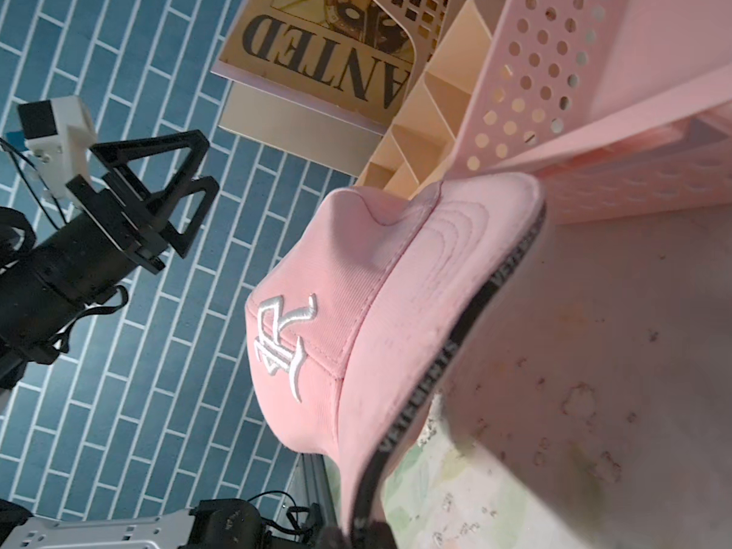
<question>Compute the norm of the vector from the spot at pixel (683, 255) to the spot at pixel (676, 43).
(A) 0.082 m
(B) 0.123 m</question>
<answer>(B)</answer>
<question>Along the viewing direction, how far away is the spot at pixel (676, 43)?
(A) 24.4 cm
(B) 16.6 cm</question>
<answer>(A)</answer>
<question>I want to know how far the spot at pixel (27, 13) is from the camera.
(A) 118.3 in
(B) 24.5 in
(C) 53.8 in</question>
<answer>(B)</answer>
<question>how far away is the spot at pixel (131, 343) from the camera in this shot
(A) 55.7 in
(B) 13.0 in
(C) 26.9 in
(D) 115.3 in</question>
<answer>(C)</answer>
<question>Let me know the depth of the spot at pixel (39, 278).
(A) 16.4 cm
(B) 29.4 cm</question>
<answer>(B)</answer>
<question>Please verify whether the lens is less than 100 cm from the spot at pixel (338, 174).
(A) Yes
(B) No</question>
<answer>(A)</answer>
